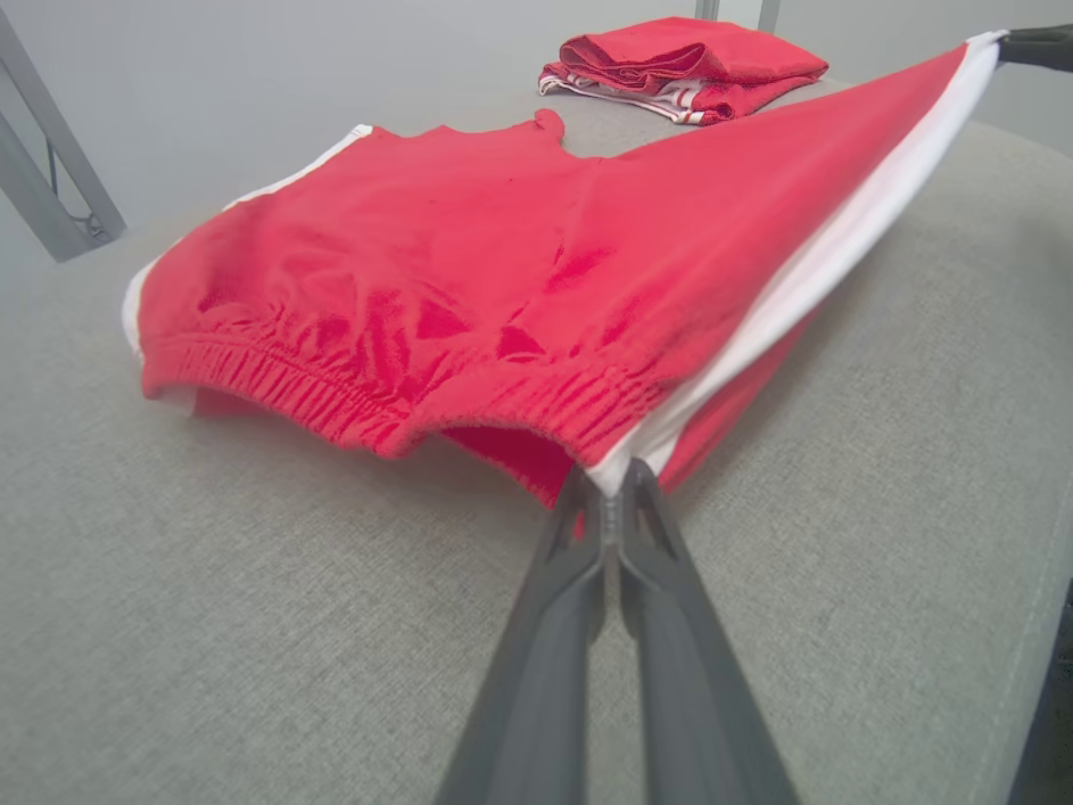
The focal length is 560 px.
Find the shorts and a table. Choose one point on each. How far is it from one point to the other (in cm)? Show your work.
Shorts: at (691, 63), depth ≈ 39.6 cm
Table: at (120, 592), depth ≈ 15.8 cm
Gap across the image ≈ 37.1 cm
Depth gap = 39.6 - 15.8 = 23.8 cm
Total distance = √(gap across the image² + depth gap²) = √(37.1² + 23.8²) = 44.1 cm
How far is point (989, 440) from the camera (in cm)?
22.4
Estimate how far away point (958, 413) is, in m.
0.23
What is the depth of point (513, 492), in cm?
18.6
